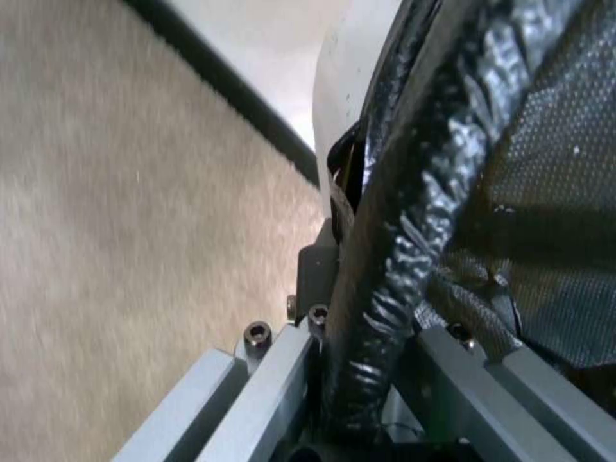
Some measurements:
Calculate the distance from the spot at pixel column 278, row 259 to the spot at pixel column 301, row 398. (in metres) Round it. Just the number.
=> 0.46
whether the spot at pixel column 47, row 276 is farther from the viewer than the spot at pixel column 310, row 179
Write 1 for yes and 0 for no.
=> 0
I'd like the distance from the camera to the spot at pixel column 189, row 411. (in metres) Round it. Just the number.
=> 0.07
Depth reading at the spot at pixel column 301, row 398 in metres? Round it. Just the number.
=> 0.09
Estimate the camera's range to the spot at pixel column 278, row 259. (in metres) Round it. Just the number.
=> 0.54
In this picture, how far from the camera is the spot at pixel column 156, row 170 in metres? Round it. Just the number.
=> 0.43
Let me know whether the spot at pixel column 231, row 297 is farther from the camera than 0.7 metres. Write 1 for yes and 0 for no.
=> 0
